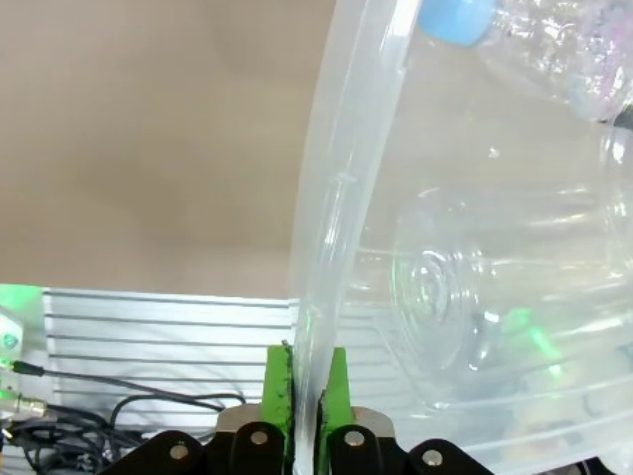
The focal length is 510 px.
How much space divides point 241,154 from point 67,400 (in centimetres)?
42.6

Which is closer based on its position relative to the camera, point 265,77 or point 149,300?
point 265,77

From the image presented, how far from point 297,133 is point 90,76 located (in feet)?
0.433

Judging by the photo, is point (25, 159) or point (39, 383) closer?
point (25, 159)

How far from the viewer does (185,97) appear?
286 mm

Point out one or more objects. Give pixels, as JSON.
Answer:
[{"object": "blue-capped bottle", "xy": [558, 34]}]

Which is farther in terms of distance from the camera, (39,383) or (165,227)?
(39,383)

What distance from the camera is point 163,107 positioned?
0.935 ft

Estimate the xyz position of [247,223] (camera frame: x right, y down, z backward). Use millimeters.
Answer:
(-46, -10, -339)

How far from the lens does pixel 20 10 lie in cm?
23.2

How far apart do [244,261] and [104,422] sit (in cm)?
36.7

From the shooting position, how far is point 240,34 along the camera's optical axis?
0.903ft

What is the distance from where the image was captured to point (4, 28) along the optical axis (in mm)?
234

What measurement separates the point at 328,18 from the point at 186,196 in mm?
142

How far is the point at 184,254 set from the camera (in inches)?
13.31

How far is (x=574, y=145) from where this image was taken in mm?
279

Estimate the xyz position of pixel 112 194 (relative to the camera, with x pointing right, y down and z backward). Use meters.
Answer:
(-0.128, -0.028, -0.303)

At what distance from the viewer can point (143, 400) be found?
0.579 metres
